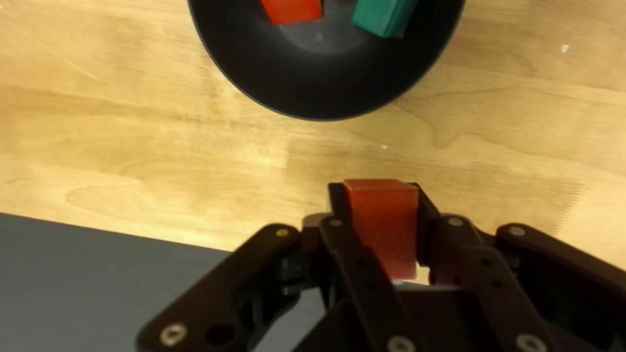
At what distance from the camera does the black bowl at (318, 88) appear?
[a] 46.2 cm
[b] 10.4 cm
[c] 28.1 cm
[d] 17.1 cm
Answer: c
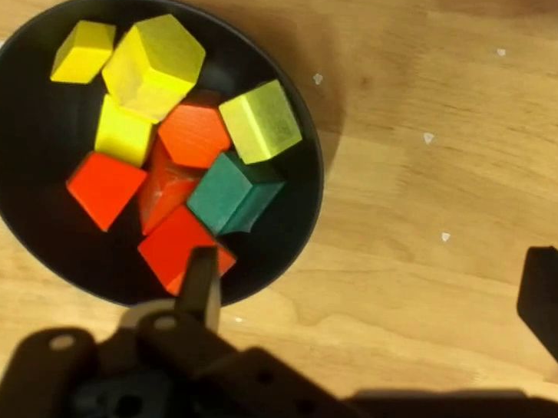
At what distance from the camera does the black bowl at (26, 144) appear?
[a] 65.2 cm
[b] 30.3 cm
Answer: b
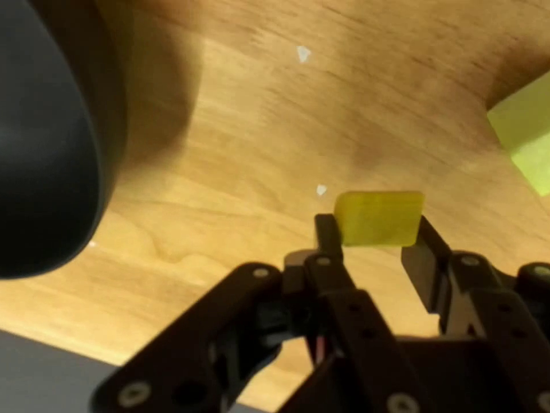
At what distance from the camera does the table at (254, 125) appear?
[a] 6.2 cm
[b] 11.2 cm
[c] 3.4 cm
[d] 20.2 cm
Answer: d
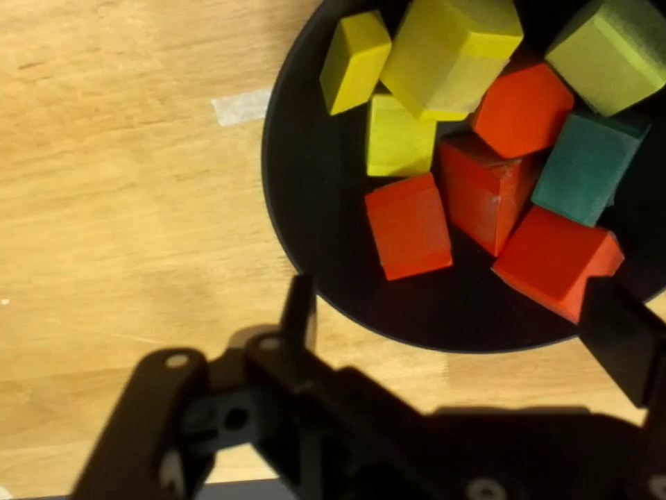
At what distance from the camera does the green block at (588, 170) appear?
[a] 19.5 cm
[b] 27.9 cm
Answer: a
